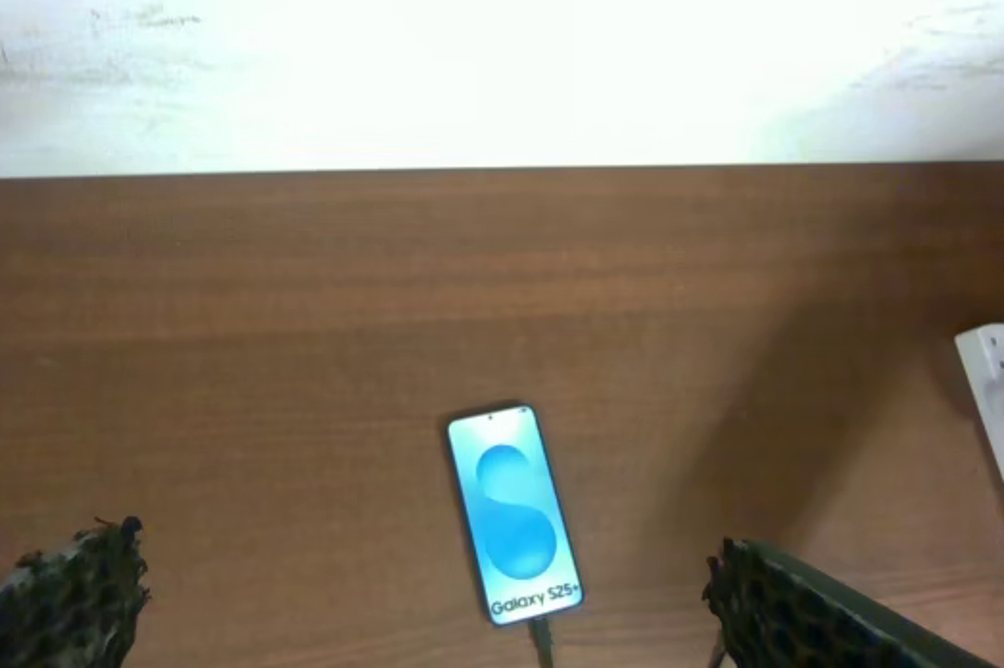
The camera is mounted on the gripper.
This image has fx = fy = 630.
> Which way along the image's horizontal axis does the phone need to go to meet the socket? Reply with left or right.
right
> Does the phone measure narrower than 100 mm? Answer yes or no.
Yes.
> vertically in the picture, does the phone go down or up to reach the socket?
up
